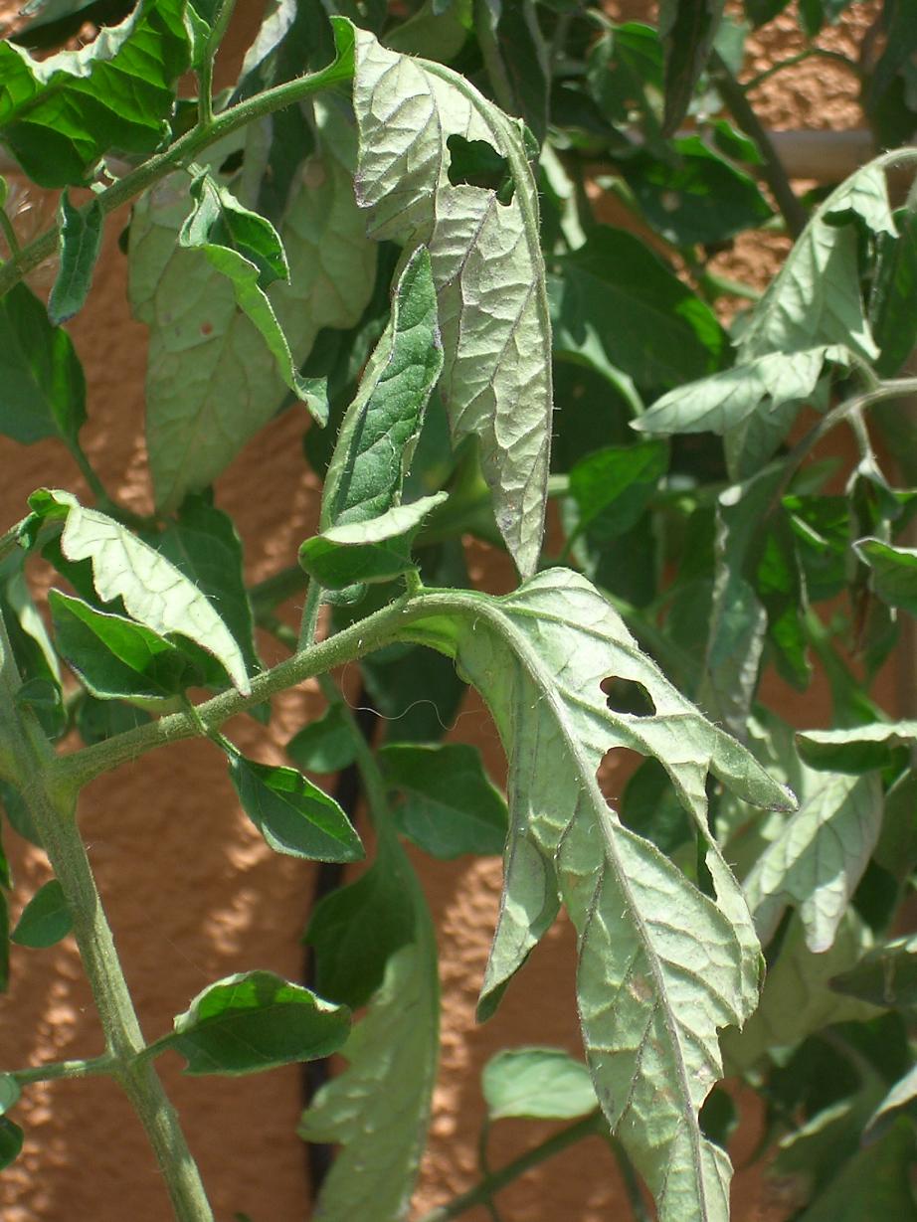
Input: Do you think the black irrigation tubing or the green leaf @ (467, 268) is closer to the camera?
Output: green leaf
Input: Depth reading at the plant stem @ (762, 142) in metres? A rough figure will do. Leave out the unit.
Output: 0.54
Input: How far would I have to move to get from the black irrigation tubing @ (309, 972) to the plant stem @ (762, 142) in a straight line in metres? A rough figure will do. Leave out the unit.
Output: 0.24
